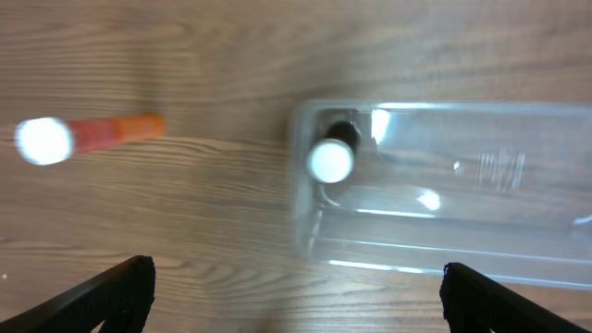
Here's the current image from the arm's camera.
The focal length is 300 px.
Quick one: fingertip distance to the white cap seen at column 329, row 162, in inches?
5 inches
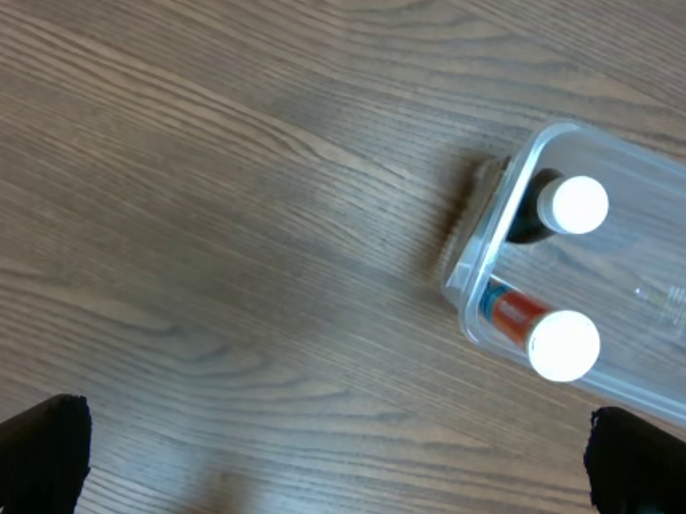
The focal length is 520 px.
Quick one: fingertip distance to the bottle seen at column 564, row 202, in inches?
8 inches
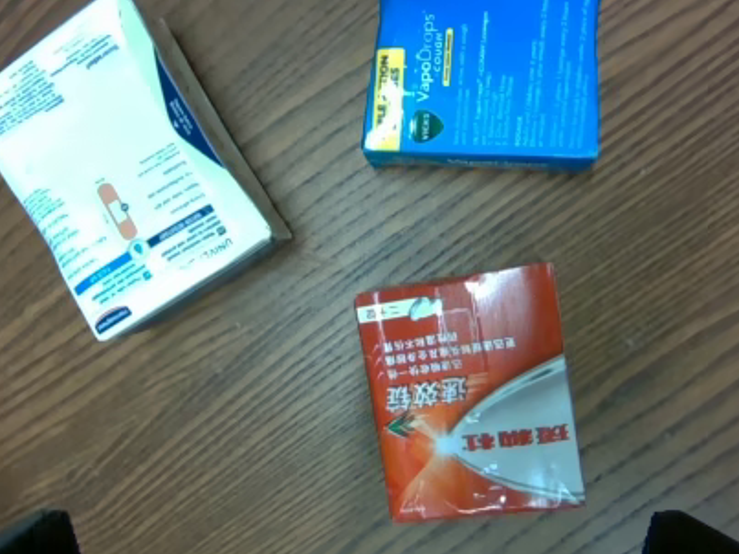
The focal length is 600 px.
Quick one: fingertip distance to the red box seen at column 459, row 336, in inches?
5 inches
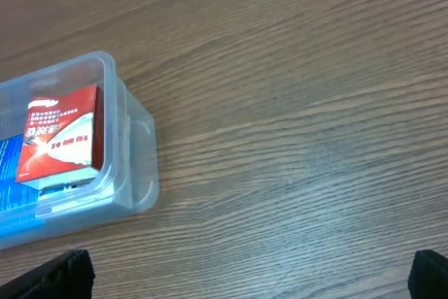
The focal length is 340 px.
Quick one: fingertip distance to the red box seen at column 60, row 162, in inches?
10 inches
